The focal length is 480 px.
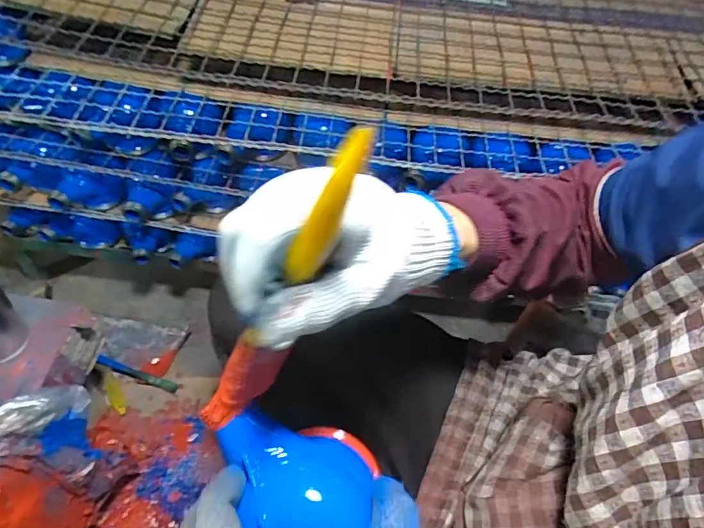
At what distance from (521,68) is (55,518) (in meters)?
0.783

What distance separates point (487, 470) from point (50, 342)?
0.503 m

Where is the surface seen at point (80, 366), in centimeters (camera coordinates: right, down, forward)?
(-34.0, 12.9, 60.5)

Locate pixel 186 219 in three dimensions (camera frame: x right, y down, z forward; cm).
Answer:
(-26.6, -7.0, 78.2)

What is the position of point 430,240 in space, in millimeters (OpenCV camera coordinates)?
(45, -13, 277)

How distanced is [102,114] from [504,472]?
64.6cm

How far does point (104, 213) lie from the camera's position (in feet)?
2.477

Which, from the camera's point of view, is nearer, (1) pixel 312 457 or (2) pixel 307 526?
(2) pixel 307 526

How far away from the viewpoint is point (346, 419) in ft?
1.476

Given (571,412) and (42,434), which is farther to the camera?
(42,434)

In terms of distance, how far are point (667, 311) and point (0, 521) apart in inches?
23.45

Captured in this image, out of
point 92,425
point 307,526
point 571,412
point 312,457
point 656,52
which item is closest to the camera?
point 307,526

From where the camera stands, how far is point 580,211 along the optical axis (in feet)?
1.211

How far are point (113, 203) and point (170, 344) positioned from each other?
267 mm

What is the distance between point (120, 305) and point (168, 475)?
351 millimetres

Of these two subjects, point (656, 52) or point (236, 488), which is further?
point (656, 52)

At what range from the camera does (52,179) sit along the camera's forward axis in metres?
0.732

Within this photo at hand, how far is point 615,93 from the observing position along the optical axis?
1.995 feet

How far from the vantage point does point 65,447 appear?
529mm

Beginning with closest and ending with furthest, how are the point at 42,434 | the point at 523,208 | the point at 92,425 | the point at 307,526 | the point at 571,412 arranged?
the point at 307,526 < the point at 523,208 < the point at 571,412 < the point at 42,434 < the point at 92,425

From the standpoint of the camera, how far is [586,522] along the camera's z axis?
28.1cm

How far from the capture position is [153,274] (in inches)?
38.05

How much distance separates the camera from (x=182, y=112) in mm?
667
